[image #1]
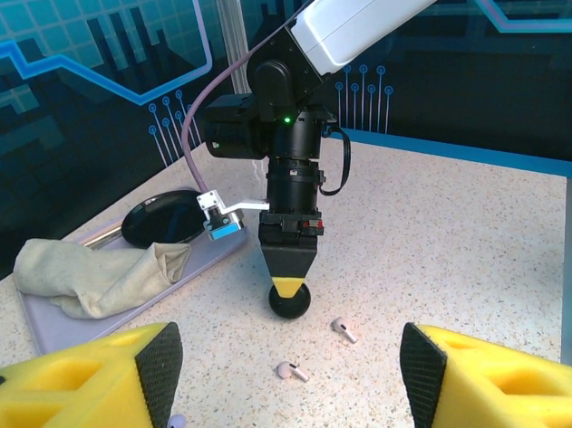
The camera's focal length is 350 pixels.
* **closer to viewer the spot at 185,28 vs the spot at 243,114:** The spot at 243,114
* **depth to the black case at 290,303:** 40.2 centimetres
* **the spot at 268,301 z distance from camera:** 41.5 centimetres
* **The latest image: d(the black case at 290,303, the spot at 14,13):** 54.0 centimetres
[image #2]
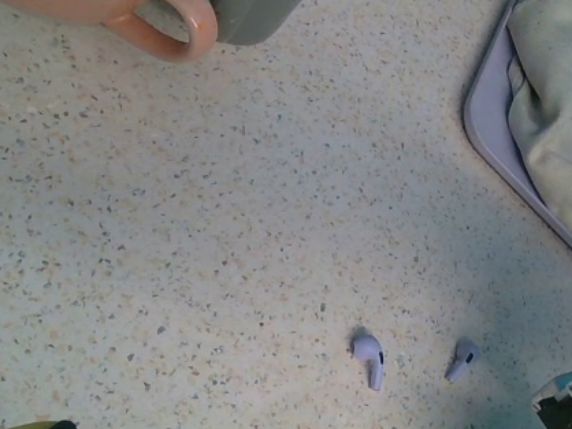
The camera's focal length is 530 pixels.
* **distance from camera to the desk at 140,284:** 26.3 centimetres
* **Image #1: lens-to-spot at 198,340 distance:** 41.3 centimetres
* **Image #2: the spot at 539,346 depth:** 39.1 centimetres
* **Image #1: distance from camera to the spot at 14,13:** 48.0 centimetres
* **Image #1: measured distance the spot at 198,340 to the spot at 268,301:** 9.4 centimetres
